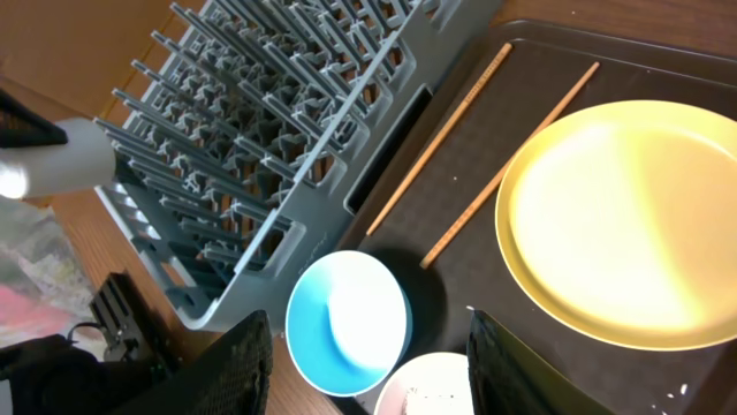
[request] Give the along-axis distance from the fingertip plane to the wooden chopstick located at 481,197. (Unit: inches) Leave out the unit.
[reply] 9.5
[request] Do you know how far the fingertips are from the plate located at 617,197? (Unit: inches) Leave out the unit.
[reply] 11.1
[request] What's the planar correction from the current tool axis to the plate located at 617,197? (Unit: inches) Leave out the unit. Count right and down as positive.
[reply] [+7.7, +1.7]
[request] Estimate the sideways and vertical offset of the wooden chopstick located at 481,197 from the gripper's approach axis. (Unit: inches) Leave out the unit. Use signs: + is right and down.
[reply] [+4.1, +2.5]
